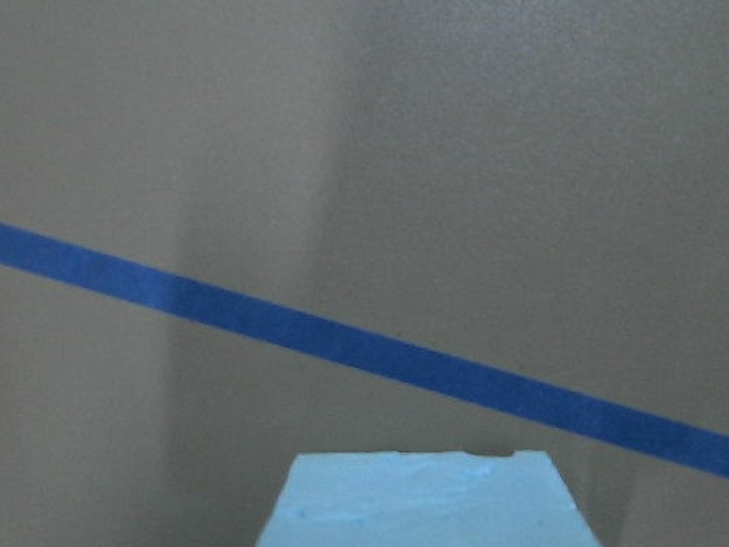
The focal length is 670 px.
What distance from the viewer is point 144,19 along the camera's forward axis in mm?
164

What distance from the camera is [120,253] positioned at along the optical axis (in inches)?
6.68

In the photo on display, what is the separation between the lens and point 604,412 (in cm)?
16.5

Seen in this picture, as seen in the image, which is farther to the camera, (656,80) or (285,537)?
(656,80)

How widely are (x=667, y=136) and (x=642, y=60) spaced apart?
0.75 inches

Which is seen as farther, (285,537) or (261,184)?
(261,184)

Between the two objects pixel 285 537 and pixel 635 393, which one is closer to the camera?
pixel 285 537

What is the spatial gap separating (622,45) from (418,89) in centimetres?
5.0

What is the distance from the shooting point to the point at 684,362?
163 mm

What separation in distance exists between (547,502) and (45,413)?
125 mm

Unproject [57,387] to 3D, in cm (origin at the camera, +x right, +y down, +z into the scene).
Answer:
(-7.8, 2.9, 17.3)

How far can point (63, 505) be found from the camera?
0.577ft

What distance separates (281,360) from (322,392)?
0.013 metres

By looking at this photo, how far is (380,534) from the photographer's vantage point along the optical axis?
0.126 metres

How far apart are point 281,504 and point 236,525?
3.9cm

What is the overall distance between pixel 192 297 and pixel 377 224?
5.0 centimetres

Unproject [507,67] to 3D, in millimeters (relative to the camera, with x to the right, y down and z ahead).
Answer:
(34, -50, 160)

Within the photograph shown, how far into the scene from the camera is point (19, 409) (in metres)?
0.174

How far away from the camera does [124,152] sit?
0.167 m

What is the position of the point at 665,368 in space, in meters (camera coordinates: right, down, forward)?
(0.073, 0.023, 0.163)

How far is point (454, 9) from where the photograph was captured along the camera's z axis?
0.159m
